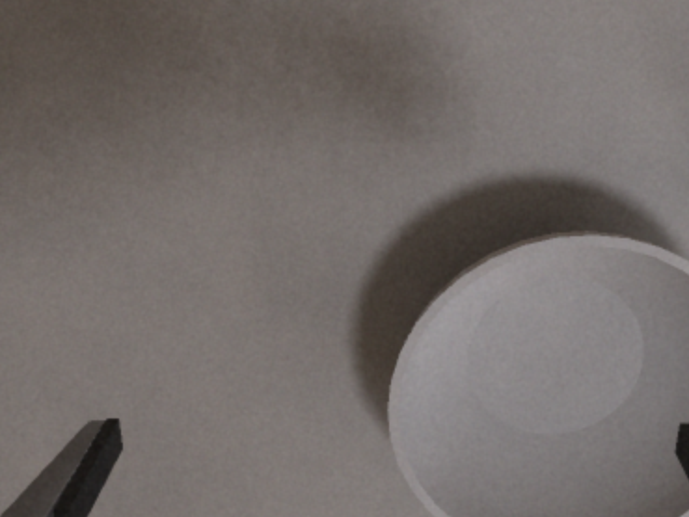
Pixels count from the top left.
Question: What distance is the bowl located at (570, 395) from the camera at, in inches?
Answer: 10.5 in

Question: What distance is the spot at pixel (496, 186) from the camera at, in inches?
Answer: 9.7 in

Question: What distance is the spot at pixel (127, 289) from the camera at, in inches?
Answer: 10.5 in

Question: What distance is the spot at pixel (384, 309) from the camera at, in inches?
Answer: 10.4 in

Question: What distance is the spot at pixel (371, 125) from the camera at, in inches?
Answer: 9.6 in

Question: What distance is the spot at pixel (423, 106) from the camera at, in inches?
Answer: 9.4 in

